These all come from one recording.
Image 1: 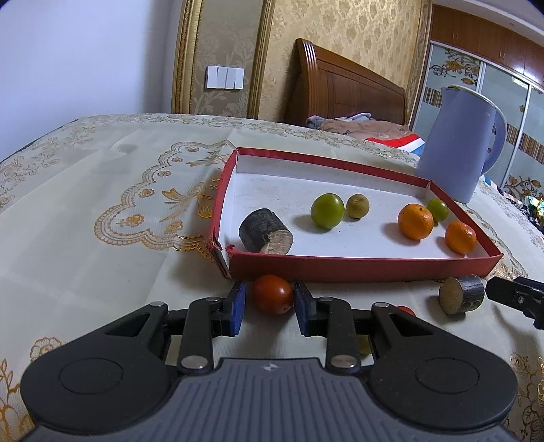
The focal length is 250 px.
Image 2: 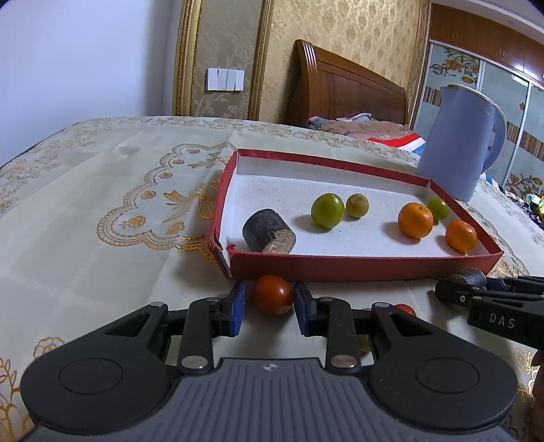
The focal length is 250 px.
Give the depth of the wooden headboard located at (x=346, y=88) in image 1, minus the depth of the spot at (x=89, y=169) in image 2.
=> 105.8 cm
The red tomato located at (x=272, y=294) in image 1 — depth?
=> 14.2 cm
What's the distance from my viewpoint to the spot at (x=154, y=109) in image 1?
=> 81.0 cm
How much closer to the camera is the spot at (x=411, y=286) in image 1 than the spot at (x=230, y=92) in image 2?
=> 71.5 cm
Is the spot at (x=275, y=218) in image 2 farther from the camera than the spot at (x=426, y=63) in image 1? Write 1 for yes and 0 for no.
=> 0
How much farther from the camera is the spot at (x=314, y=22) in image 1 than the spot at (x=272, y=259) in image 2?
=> 87.0 cm
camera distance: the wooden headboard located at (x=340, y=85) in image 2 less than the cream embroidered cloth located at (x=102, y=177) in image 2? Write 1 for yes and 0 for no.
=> 0
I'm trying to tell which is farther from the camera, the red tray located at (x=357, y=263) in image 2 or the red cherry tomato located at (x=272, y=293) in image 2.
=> The red tray
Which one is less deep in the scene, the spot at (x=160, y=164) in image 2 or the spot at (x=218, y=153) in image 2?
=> The spot at (x=160, y=164) in image 2
